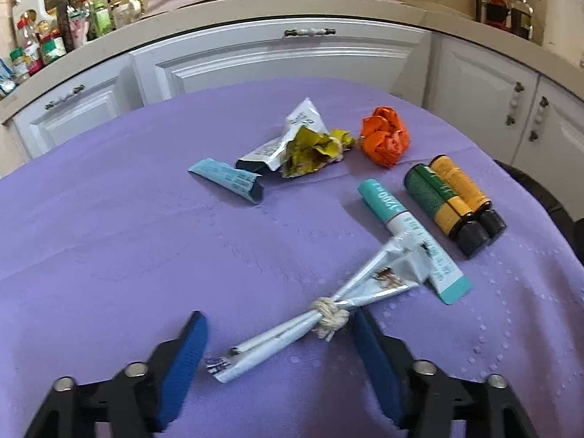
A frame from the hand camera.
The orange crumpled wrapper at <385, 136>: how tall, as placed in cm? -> I'd say 3.6 cm.
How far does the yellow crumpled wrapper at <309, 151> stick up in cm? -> I'd say 2.9 cm.
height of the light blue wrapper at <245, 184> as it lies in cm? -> It stands 1.7 cm high.
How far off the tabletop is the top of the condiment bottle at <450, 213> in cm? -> It reaches 2.0 cm.
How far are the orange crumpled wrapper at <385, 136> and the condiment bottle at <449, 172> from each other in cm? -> About 5.6 cm.
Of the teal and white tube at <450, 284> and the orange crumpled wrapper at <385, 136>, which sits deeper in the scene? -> The orange crumpled wrapper is farther.
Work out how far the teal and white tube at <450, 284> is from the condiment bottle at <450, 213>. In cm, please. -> Around 4.3 cm, point to point.
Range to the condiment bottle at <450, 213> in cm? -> Close to 13.6 cm.
